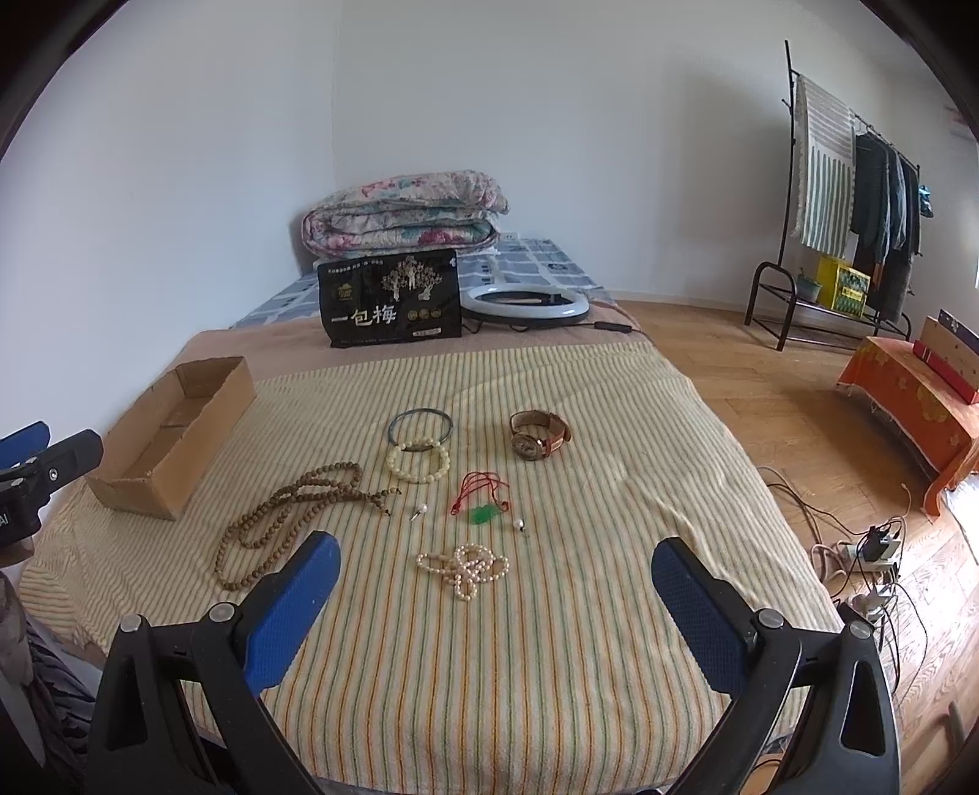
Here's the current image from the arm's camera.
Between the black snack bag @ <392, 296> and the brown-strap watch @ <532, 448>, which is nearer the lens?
brown-strap watch
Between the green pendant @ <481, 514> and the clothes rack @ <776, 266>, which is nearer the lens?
green pendant
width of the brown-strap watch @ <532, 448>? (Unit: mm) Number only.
61
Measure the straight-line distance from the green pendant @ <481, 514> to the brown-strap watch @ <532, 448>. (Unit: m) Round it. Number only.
0.09
